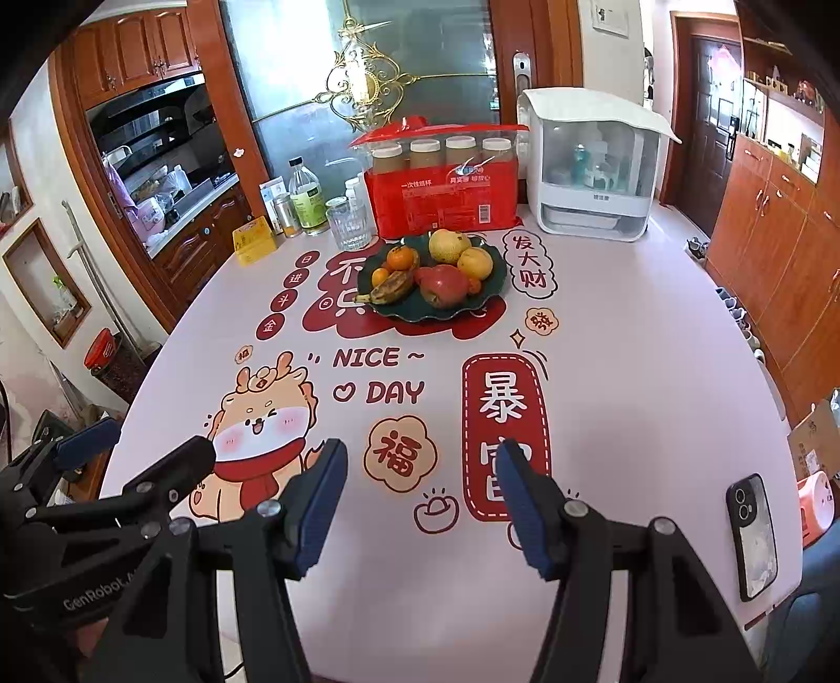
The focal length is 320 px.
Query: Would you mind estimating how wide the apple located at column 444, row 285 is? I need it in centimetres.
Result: 7.0 centimetres
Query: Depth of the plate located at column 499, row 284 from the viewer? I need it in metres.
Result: 0.455 metres
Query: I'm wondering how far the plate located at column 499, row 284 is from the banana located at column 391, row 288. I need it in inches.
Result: 6.2 inches
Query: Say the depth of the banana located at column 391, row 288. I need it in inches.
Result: 18.1 inches
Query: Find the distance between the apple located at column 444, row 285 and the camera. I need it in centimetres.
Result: 41.9 centimetres
